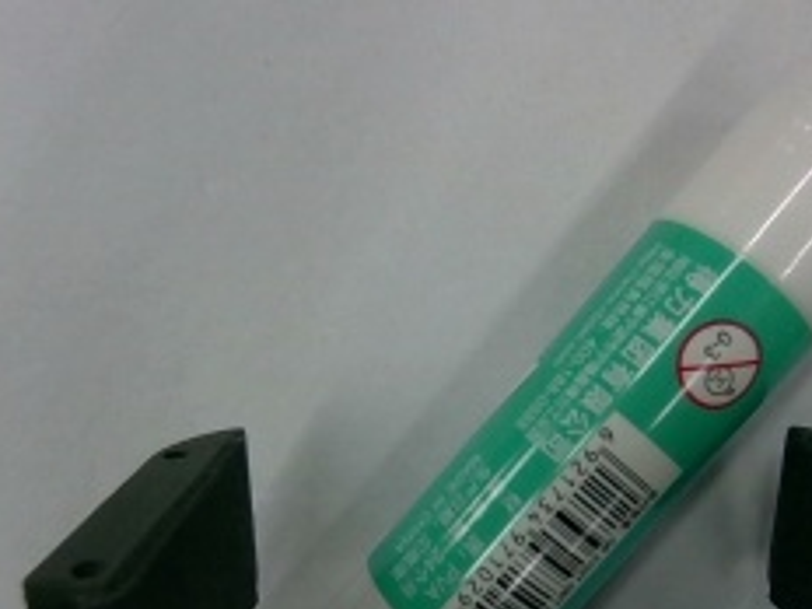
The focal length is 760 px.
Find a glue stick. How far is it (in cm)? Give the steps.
Location: (785, 229)
Opposite edges: (555, 340), (697, 470)
Apparent span = √((697 - 555)² + (470 - 340)²) = 193 px
True span ≈ 2.3 cm
Distance = focal length × true span / apparent span = 760 × 2.3 / 193 = 9.1 cm
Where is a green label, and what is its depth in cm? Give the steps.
Location: (673, 355)
Opposite edges: (514, 389), (656, 513)
Apparent span = √((656 - 514)² + (513 - 389)²) = 189 px
True span ≈ 2.2 cm
Distance = focal length × true span / apparent span = 760 × 2.2 / 189 = 8.8 cm
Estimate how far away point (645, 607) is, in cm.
11.1
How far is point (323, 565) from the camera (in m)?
0.114
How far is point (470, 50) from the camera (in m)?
0.110
